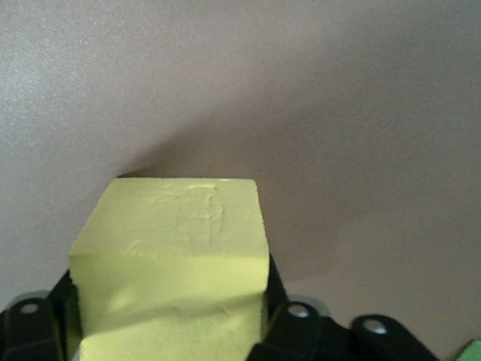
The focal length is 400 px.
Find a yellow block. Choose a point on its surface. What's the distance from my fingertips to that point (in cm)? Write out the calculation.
Where the fingertips would meet: at (175, 283), depth ≈ 16.4 cm
Yellow block: at (169, 259), depth ≈ 12.4 cm
Forward = object depth - fingertip depth = 12.4 - 16.4 = -4.0 cm
Right of the fingertips ≈ 0.1 cm
Down from the fingertips ≈ -2.3 cm
Distance = √(forward² + right² + down²) = √((-4.0)² + 0.1² + (-2.3)²) = 4.6 cm
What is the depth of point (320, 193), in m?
0.175
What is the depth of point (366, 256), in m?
0.184
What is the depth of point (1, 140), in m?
0.175
